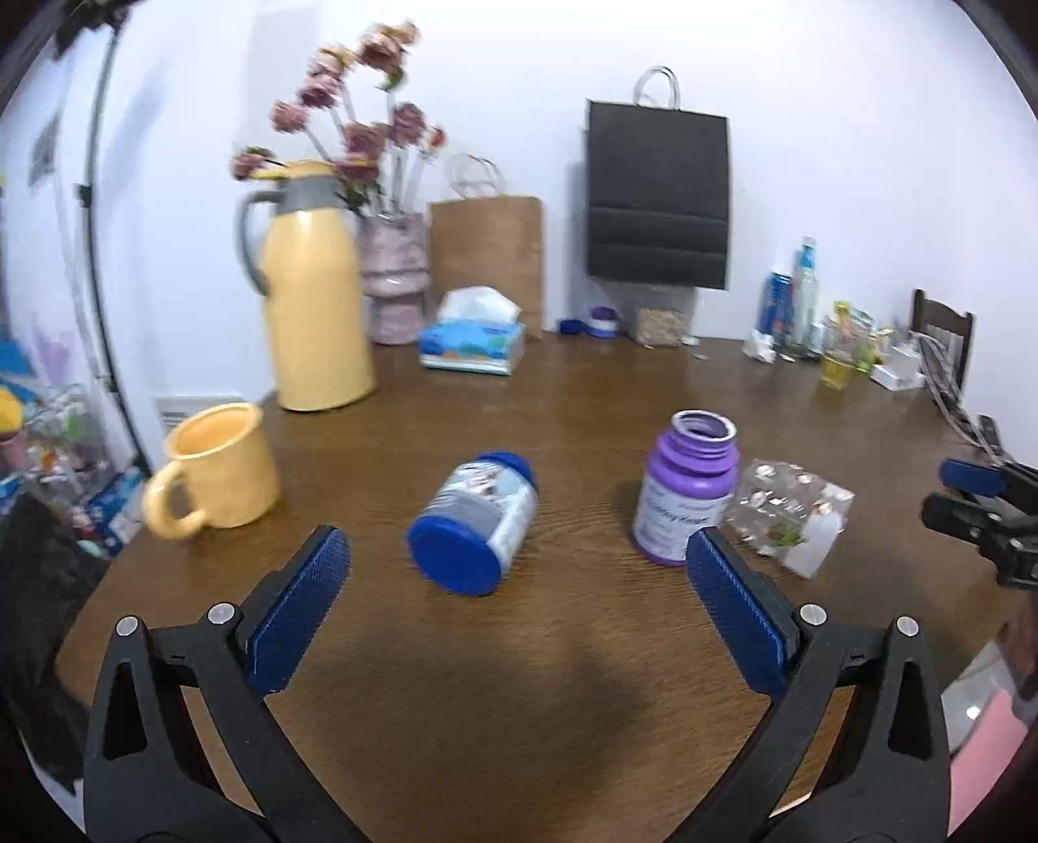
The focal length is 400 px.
the blue-lidded bottle at column 466, row 539 width, estimated ... 2.4 inches
3D dist the purple jar at column 689, row 481 to the yellow mug at column 221, row 454 ... 13.2 inches
